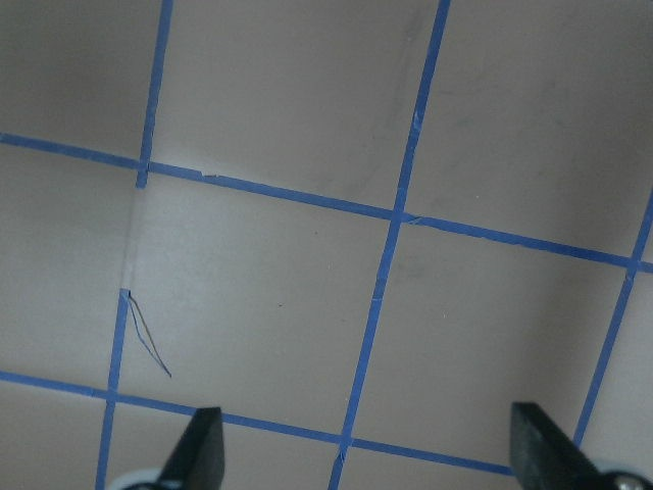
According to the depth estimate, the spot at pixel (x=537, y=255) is 464 mm from the camera.
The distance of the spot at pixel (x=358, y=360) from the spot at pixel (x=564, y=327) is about 209 mm.
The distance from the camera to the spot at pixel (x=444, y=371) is 484 mm.
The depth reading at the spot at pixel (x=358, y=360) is 483 mm.
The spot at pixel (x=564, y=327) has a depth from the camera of 476 mm.
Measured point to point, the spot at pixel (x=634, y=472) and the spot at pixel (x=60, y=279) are 629 mm apart.
